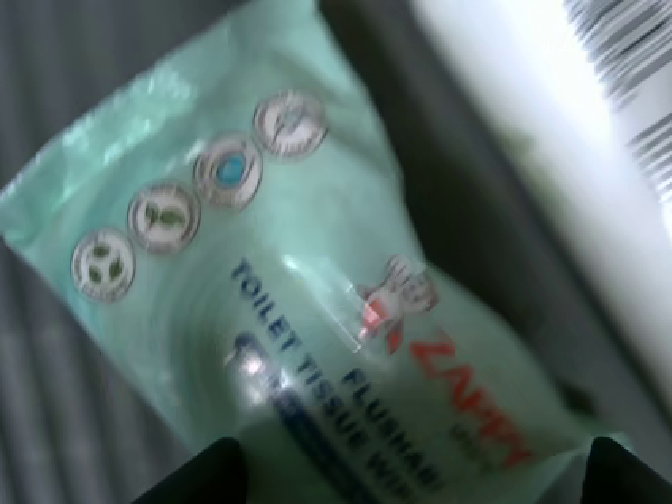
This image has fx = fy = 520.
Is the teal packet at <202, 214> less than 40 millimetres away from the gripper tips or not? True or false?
false
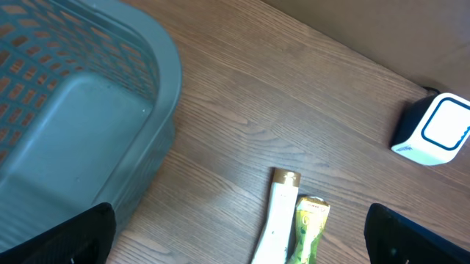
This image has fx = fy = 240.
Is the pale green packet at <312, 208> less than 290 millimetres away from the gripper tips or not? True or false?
false
